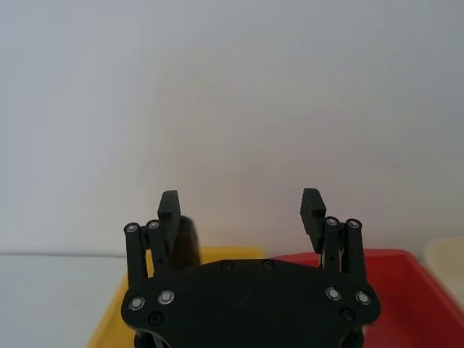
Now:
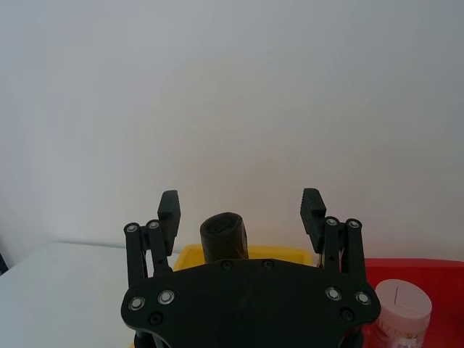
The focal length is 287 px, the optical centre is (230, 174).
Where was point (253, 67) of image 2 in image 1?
[202, 67]
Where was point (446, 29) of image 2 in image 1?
[381, 35]
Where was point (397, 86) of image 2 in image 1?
[341, 88]
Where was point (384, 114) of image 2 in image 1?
[330, 115]
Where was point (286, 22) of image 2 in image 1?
[234, 22]
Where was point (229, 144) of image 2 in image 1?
[180, 145]
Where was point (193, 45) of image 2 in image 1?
[139, 42]
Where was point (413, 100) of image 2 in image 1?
[356, 101]
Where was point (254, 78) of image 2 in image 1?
[203, 78]
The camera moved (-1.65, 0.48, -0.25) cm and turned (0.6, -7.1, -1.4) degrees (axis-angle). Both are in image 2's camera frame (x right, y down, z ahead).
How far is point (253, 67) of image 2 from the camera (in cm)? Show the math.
In image 1: (202, 67)
Lens distortion: small
Without the rotation = (202, 67) rotated by (-0.6, 7.1, 1.4) degrees = (240, 71)
Parallax in x = 240 − 253 = -13 px
Pixels from centre = 240 − 230 = 10 px
Depth = (focal length × move right − pixels from centre × move ahead) / parallax = (287 × (-1.65) − 10 × (-0.25)) / (-13) = (-473.55 − (-2.5)) / (-13) = -471.05 / (-13) = 36.2 cm
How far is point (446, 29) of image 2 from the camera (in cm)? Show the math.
In image 1: (381, 35)
Lens distortion: small
Without the rotation = (381, 35) rotated by (-0.6, 7.1, 1.4) degrees = (433, 32)
Parallax in x = 433 − 446 = -13 px
Pixels from centre = 433 − 230 = 203 px
Depth = (focal length × move right − pixels from centre × move ahead) / parallax = (287 × (-1.65) − 203 × (-0.25)) / (-13) = (-473.55 − (-50.75)) / (-13) = -422.8 / (-13) = 32.5 cm
